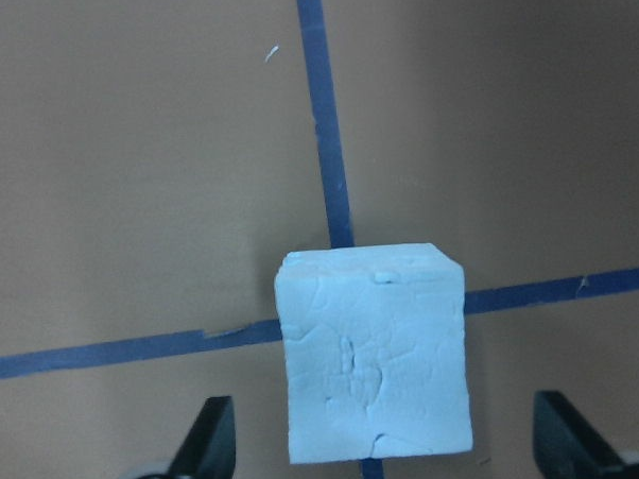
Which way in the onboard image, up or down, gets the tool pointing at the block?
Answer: up
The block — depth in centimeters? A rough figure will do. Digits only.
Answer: 15
